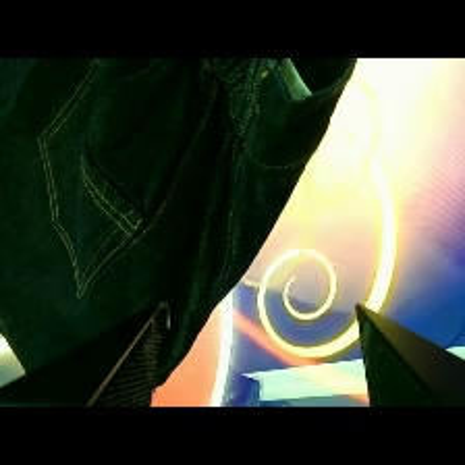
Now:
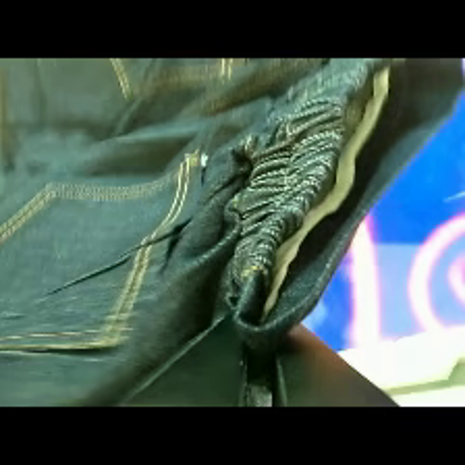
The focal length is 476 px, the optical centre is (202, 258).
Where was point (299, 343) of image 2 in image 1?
on the gripper
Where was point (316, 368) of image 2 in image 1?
on the gripper
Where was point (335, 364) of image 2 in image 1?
on the gripper
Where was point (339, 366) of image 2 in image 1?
on the gripper
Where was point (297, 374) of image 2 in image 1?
on the gripper
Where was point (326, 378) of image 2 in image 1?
on the gripper
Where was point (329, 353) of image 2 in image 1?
on the gripper
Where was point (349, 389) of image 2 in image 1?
on the gripper
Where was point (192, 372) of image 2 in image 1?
on the gripper
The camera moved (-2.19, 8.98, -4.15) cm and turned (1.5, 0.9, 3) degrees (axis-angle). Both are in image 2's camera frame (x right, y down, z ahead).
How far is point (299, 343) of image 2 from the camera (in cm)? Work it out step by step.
Match in image 1: it moves with the camera, so can't triangulate
Depth ~ 12.8 cm
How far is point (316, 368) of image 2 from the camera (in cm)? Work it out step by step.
Match in image 1: it moves with the camera, so can't triangulate
Depth ~ 11.3 cm
